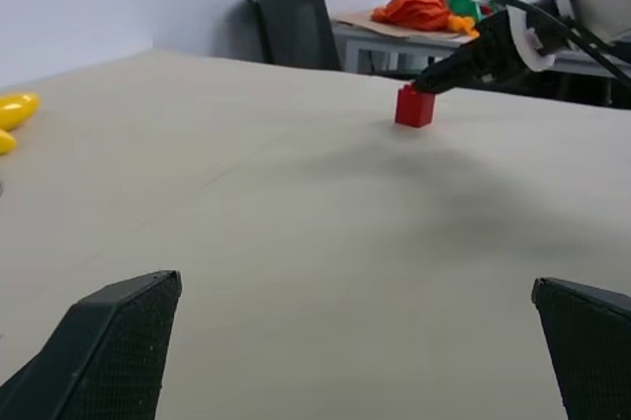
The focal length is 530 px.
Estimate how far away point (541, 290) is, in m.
0.101
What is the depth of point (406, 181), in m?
0.454
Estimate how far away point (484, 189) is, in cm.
43.9
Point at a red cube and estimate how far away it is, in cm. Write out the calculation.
Position in the image: (415, 107)
Edges: (397, 104), (432, 109)
Size in pixels = sqrt((432 - 397)^2 + (109 - 104)^2) = 35 px
True size ≈ 4.0 cm
Distance from the camera = focal length * true size / size in pixels = 530 * 4.0 / 35 = 60.6 cm
